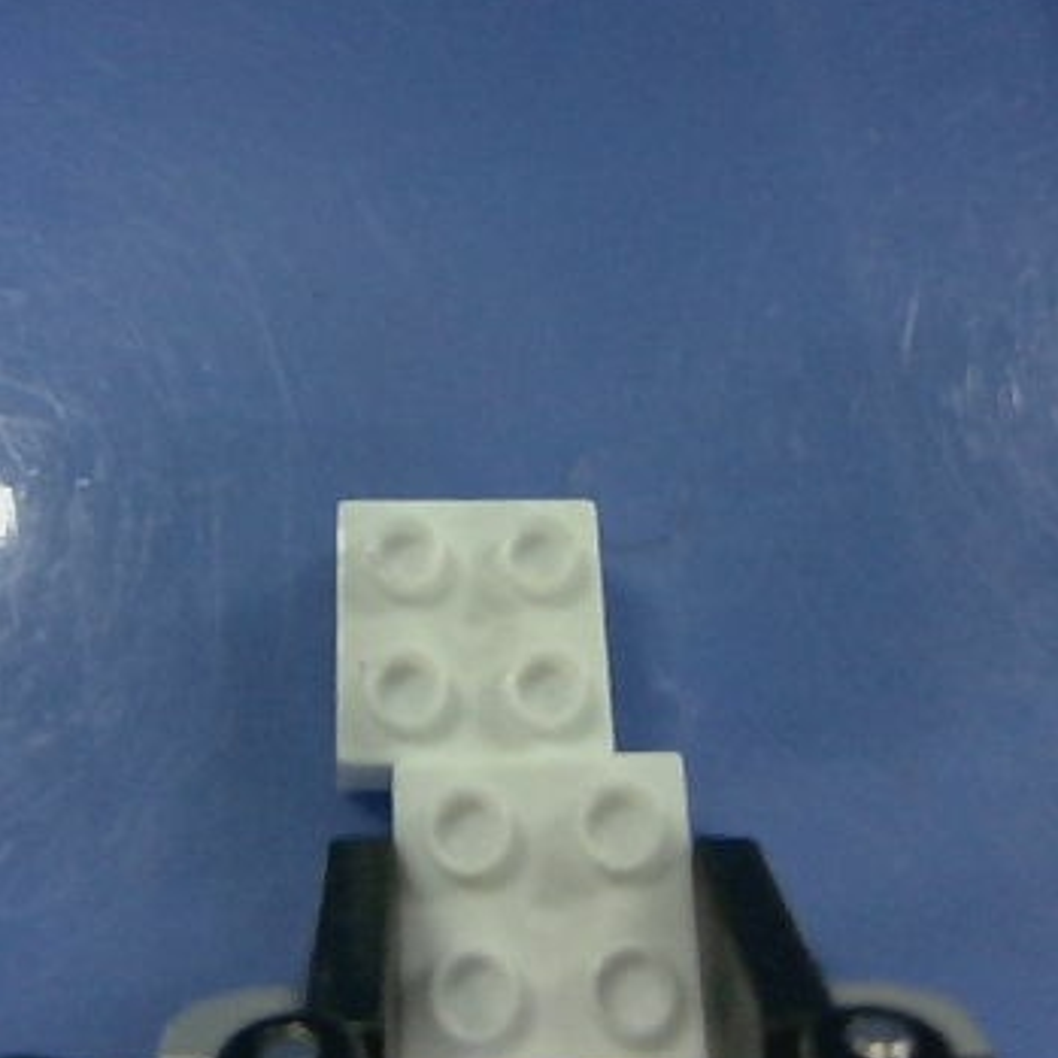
To fit around the bottom block seen at <468, 635>, the fingers should spread 3.1 centimeters.
From the viewpoint of this photo, the white blocks are 15.2 centimeters away.
Along the camera's viewing axis, the bottom block seen at <468, 635> is 16.5 centimeters out.
The photo places the top block seen at <547, 914> at a depth of 14.7 centimeters.
